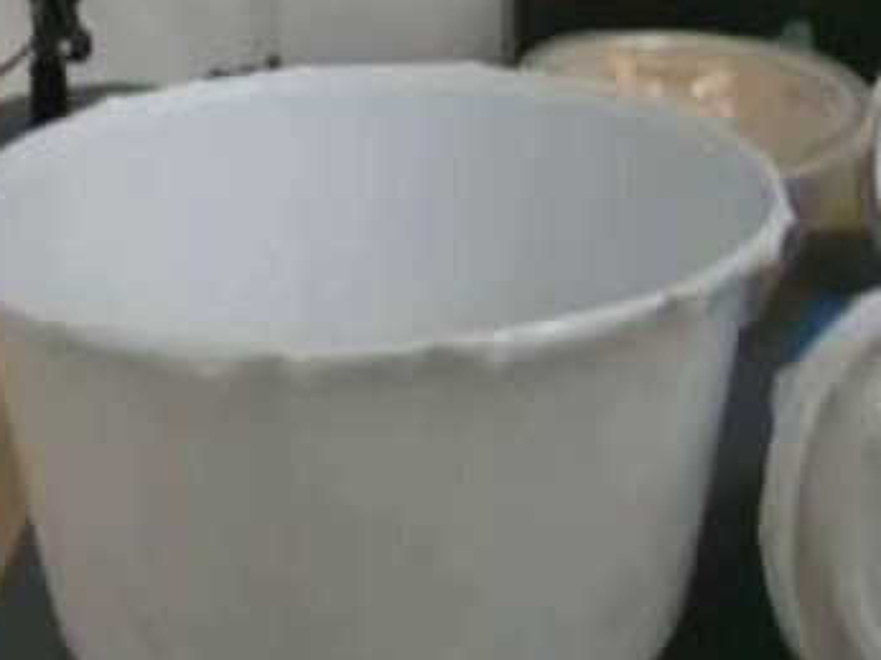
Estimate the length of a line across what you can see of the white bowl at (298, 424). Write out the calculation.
True size ≈ 16.5 cm
Edge pixels: (13, 431), (718, 415)
Apparent size = √((718 - 13)² + (431 - 415)²) = 705 px
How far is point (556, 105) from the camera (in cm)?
42.6
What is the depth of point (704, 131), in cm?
37.7
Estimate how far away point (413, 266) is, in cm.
45.7
